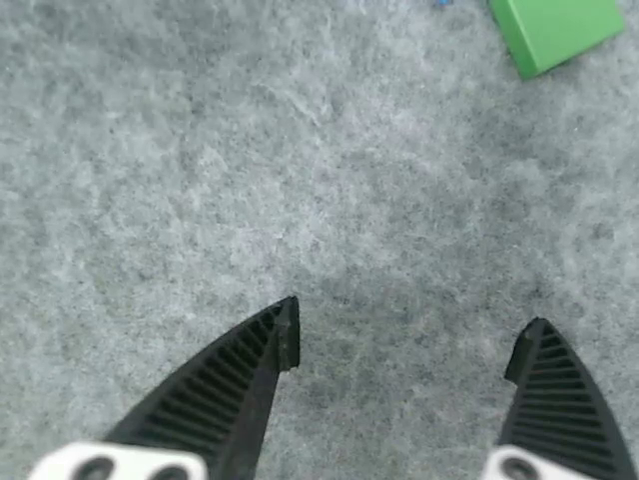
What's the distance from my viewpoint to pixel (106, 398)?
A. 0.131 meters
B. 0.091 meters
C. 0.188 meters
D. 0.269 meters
A. 0.131 meters
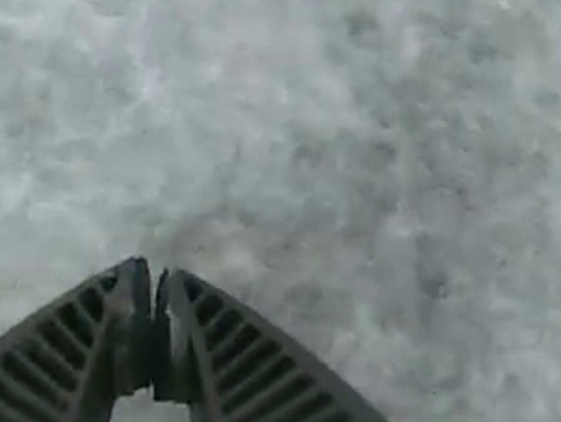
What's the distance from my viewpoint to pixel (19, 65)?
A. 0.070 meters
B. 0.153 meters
B. 0.153 meters
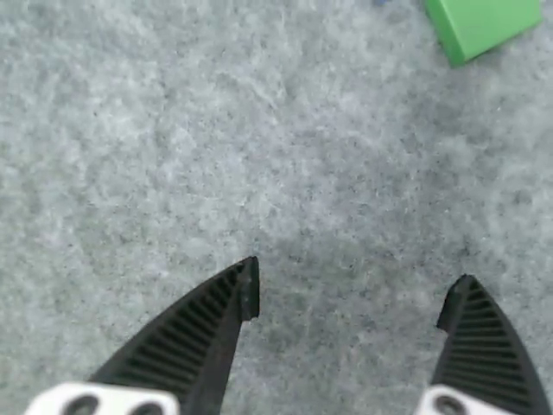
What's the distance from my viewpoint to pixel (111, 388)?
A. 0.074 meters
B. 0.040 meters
A. 0.074 meters
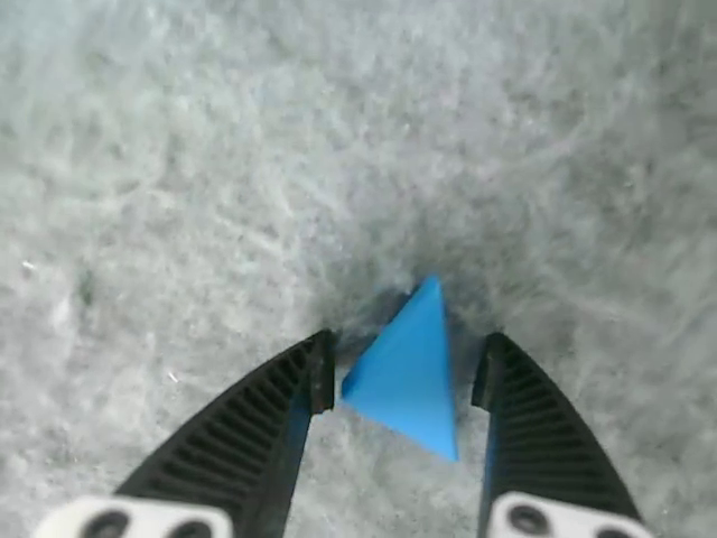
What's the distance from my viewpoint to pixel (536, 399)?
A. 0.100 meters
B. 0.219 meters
A. 0.100 meters
